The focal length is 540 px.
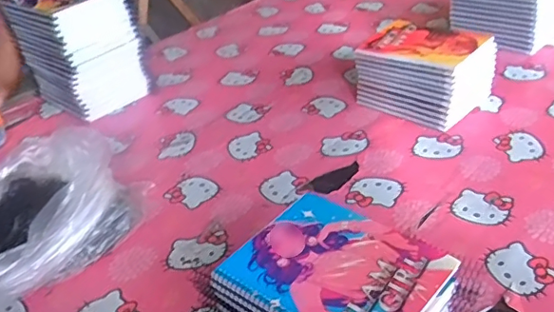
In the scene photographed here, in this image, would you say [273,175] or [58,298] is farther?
[273,175]

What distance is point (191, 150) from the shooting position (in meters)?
1.007

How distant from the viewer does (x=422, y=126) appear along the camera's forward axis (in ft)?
3.124

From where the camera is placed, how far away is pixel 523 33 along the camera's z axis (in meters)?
1.183

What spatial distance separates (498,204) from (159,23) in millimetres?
2401

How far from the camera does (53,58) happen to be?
113.6cm

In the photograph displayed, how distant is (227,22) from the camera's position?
1.553 meters

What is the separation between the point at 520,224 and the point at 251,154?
46.7cm

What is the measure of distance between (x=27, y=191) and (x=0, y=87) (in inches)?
27.23

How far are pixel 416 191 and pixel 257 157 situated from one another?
0.294m

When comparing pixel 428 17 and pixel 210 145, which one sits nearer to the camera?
pixel 210 145

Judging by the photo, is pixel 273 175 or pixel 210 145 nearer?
pixel 273 175

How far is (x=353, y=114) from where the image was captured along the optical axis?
1020 millimetres

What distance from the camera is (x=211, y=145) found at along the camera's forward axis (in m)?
1.011

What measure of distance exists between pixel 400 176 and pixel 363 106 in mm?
246

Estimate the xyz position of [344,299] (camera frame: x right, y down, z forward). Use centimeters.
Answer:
(6.2, 13.1, 48.0)

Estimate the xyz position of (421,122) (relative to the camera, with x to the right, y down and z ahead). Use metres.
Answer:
(0.263, -0.061, 0.959)

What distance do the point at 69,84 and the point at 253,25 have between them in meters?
0.551

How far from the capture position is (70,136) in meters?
0.838

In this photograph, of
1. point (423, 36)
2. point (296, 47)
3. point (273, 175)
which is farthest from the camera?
point (296, 47)

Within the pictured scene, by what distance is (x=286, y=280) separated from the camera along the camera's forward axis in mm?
514

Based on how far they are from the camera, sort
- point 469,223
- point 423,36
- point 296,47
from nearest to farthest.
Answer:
point 469,223 → point 423,36 → point 296,47

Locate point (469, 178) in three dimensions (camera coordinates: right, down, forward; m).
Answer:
(0.299, 0.034, 0.806)
